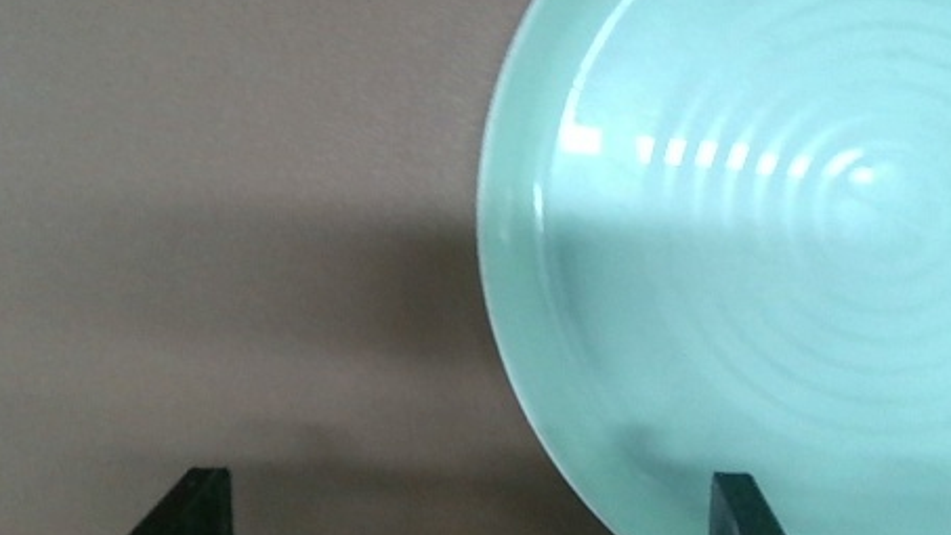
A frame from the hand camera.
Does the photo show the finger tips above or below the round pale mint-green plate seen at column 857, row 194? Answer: below
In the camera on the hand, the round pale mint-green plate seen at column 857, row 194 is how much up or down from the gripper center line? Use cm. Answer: up 5.8 cm
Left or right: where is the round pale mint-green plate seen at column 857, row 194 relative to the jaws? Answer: right
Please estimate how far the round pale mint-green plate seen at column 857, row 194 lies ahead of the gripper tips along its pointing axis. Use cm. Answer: 2.7 cm
